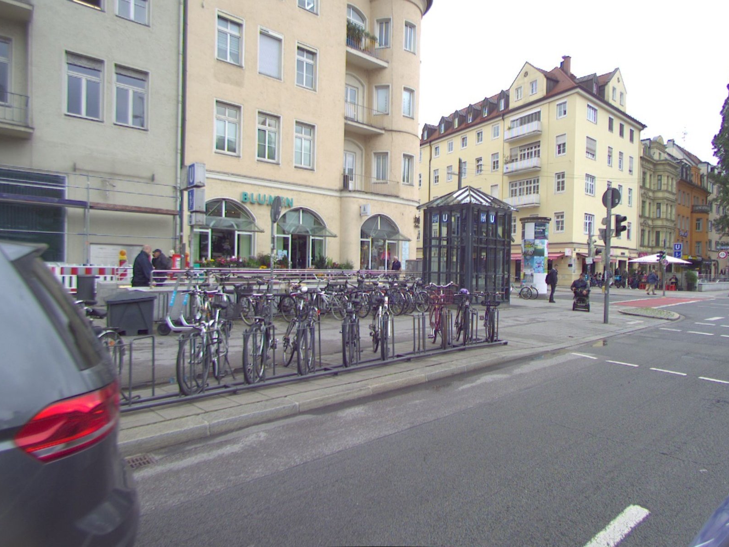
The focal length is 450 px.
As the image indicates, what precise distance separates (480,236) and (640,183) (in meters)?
45.6

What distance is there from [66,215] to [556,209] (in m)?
39.3

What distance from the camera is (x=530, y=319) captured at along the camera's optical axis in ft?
42.2

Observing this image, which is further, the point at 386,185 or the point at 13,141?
the point at 386,185

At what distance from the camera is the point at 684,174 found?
193 ft

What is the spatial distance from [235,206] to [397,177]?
9551 millimetres

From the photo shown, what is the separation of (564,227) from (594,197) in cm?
420

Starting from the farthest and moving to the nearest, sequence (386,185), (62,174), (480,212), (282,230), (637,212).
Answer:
(637,212) → (386,185) → (282,230) → (62,174) → (480,212)

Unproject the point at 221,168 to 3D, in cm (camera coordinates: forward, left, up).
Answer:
(2016, 627, 445)

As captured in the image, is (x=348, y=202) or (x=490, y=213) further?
(x=348, y=202)

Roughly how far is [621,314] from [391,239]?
44.6 feet

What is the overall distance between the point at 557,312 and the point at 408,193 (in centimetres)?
1345

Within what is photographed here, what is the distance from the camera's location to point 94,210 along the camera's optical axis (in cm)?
1721

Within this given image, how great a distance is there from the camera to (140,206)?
1730cm

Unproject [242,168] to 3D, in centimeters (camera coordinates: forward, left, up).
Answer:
(2077, 552, 457)

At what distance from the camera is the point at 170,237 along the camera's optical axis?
59.5 ft

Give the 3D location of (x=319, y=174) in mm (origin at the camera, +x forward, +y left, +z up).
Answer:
(23317, 2306, 4900)

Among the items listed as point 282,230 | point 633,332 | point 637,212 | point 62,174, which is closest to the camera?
point 633,332

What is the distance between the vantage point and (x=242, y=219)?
20904 millimetres

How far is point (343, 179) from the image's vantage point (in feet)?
79.5

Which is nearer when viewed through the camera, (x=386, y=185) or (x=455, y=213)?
(x=455, y=213)

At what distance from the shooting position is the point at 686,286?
37279mm

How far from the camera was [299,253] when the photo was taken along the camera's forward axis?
84.9ft
